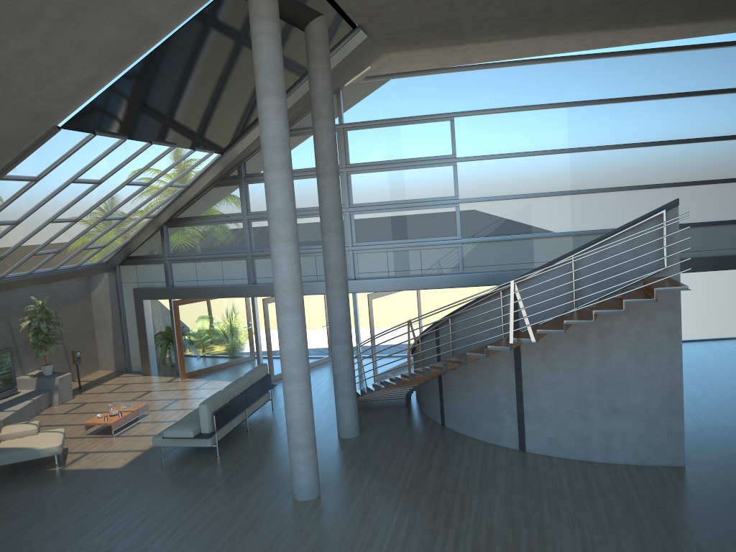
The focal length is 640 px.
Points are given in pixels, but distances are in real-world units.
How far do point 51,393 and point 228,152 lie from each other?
22.1 ft

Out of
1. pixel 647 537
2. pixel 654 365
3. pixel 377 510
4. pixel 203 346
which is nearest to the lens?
pixel 647 537

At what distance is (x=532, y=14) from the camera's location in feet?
38.2

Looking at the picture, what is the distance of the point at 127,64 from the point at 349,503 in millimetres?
6416

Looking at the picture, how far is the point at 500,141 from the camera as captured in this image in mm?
13747

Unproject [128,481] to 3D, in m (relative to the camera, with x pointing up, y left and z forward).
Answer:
(-3.11, 3.63, 9.65)

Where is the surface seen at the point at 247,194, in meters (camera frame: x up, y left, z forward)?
(1.93, 2.84, 15.06)

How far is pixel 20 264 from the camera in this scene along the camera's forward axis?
1264 centimetres

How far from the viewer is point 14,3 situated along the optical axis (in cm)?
613

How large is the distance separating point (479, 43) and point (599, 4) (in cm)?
275

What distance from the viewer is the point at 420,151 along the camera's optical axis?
45.9 ft

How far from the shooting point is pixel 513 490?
837cm

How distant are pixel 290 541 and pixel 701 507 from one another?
16.0 feet

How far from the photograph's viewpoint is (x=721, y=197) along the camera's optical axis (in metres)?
13.6

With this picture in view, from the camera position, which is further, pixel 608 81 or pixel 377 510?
pixel 608 81

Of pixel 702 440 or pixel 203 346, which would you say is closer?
pixel 702 440

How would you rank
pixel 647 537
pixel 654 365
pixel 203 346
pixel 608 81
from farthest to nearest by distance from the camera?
pixel 203 346, pixel 608 81, pixel 654 365, pixel 647 537

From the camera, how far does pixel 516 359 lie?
951 cm

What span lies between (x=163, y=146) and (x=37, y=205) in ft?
7.52

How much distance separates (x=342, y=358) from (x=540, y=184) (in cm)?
619

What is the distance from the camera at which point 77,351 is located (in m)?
15.4

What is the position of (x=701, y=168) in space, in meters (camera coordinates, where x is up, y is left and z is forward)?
(2.29, -7.09, 13.57)

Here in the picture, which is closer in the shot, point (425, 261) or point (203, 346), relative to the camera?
point (425, 261)
